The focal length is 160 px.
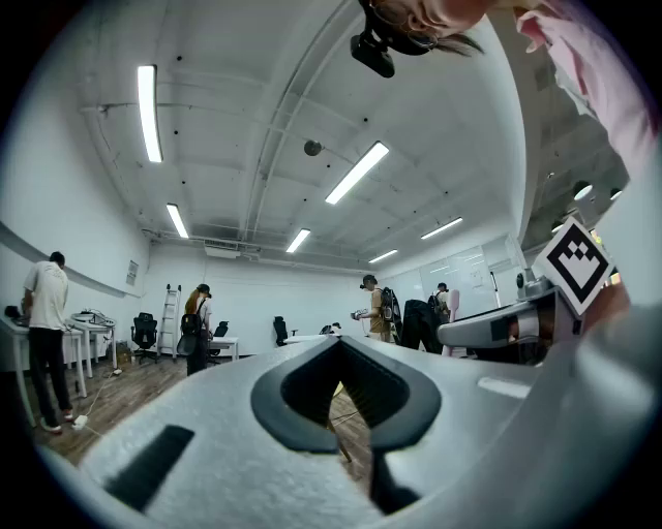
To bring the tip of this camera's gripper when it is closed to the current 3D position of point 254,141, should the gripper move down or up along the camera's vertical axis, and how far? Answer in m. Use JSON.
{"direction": "up", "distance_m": 1.795}

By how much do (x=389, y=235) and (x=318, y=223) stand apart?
243.9 centimetres

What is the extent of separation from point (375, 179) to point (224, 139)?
2.79 meters

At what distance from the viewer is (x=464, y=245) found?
12.751ft

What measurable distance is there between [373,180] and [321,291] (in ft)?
12.41

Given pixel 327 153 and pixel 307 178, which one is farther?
pixel 307 178

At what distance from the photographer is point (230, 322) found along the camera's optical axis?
3.58m

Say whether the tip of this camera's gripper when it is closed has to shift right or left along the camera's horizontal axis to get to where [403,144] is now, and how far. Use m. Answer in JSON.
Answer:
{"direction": "right", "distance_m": 1.230}

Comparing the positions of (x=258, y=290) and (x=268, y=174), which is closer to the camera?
(x=268, y=174)

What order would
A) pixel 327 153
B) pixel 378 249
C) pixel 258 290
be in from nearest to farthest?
pixel 327 153 < pixel 258 290 < pixel 378 249

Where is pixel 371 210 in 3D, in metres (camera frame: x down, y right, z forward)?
(-1.361, 1.052, 3.963)

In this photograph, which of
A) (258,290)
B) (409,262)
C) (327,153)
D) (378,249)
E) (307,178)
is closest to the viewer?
(327,153)

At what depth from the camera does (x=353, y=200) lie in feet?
11.68

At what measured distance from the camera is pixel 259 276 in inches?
173.37

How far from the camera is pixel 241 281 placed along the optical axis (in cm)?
410.2

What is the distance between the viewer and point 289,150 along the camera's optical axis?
2.15m

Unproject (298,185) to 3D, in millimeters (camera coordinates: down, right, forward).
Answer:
(-1532, -682, 2920)

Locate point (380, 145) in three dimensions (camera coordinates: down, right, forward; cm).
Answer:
(-132.5, 54.4, 149.0)

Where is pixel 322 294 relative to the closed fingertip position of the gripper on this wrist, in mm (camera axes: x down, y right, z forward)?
(1107, -353, 5133)

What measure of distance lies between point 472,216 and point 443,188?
1.67 m

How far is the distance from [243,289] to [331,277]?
298.7 centimetres

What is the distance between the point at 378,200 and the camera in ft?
11.91

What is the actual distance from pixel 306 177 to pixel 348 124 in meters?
1.22

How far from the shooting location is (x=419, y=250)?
5119 mm

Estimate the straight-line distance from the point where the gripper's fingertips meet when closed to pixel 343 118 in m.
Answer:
2.60

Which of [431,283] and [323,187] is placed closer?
[323,187]

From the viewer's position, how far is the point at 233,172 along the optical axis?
2202mm
